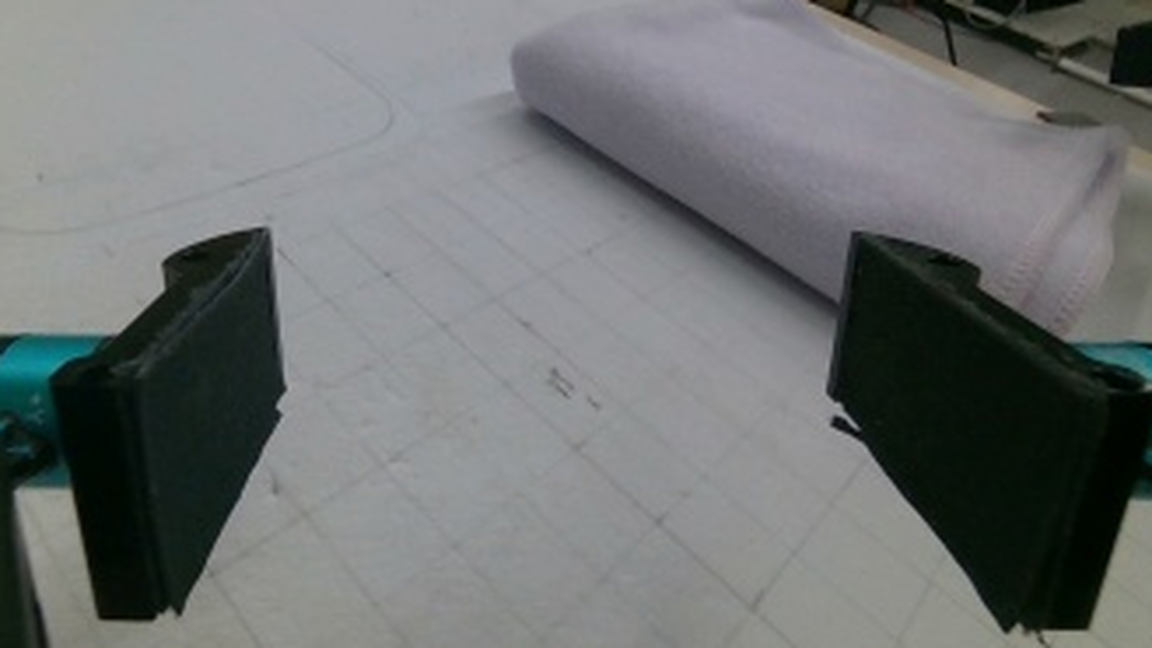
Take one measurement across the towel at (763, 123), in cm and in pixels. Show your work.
Real span: about 18.9 cm
Edge pixels: (546, 30), (1106, 270)
Apparent span = sqrt((1106 - 546)^2 + (270 - 30)^2) = 609 px
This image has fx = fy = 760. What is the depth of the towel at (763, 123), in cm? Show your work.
Depth = focal length * real span / apparent span = 760 * 18.9 / 609 = 23.6 cm
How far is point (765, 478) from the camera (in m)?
0.182
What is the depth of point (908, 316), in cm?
8.5
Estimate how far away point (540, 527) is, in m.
0.159
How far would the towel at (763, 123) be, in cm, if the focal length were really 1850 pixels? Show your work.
Depth = focal length * real span / apparent span = 1850 * 18.9 / 609 = 57.4 cm
